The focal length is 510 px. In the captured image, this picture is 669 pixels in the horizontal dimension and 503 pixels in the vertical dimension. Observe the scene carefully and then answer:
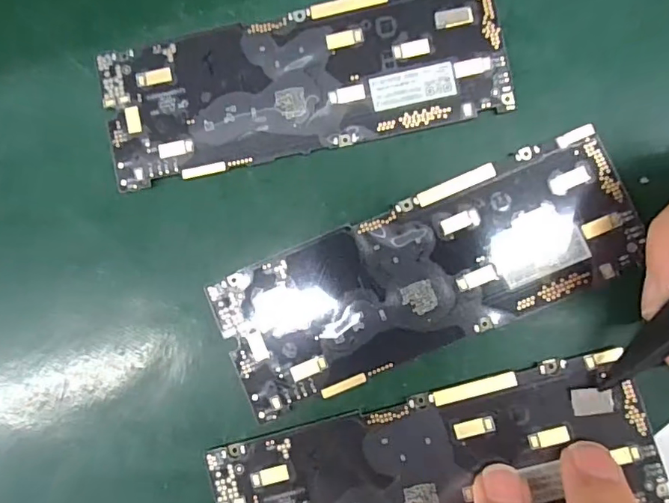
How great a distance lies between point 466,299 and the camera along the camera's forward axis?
15.3cm

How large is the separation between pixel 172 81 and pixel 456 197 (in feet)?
0.315

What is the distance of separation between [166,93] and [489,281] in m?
0.115

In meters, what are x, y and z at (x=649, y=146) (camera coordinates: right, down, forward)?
(0.093, -0.031, 0.154)

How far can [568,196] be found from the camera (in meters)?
0.152

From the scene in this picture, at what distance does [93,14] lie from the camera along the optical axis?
0.158m

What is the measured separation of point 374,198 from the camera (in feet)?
0.517

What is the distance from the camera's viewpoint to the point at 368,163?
6.20 inches

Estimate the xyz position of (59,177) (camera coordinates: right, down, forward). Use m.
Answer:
(-0.091, -0.025, 0.162)

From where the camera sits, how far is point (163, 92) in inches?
6.16

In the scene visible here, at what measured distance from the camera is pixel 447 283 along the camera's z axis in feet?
0.502

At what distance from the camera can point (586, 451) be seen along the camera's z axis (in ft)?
0.471

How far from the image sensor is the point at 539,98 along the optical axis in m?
0.158

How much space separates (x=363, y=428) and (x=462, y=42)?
0.394 ft

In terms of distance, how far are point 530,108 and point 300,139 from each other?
0.234 feet

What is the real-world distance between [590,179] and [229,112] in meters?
0.110

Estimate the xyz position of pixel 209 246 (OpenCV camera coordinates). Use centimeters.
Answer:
(-4.0, -0.2, 15.9)

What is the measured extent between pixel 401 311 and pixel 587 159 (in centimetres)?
7.1
